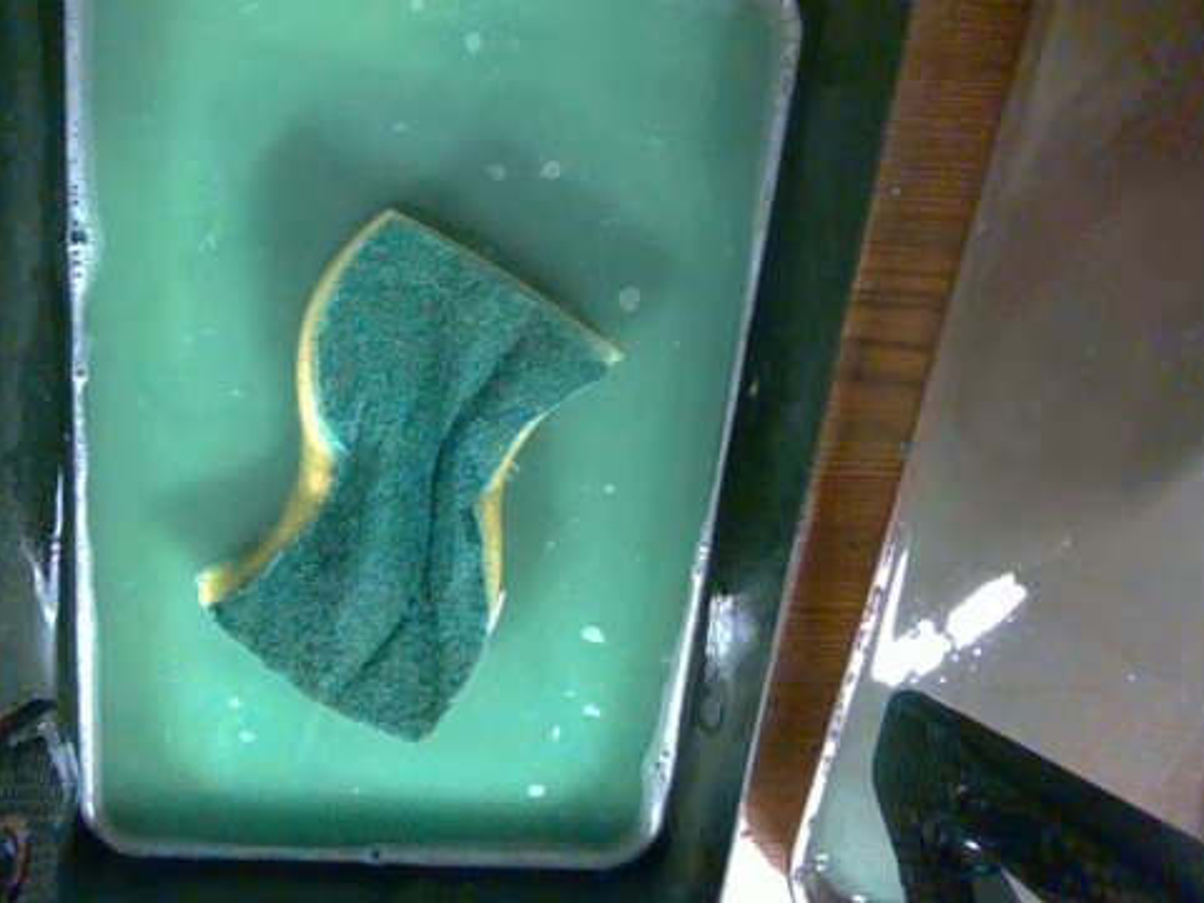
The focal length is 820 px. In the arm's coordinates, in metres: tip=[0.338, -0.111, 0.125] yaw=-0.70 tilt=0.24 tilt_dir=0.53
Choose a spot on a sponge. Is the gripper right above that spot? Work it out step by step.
Sponge: at (392, 477)
Spot straight below the gripper: (444, 486)
Gap right in the picture ≈ -0.013 m
Gap up in the picture ≈ 0.002 m
Picture right, in the arm's axes = (cos(yaw), sin(yaw)) = (cos(-0.70), sin(-0.70)) = (0.765, -0.644)
Picture up, in the arm's axes = (-sin(yaw), cos(yaw)) = (0.644, 0.765)
Move = gap right * picture right + gap up * picture up = -0.013 * (0.765, -0.644) + 0.002 * (0.644, 0.765) = (-0.009, 0.010) m
New position = tip + move = (0.338, -0.111) + (-0.009, 0.010) = (0.329, -0.101) m
Length of the move = sqrt((-0.009)^2 + 0.010^2) = 0.013 m
Lined up (within 0.02 m)? 0.013 < 0.02, so yes
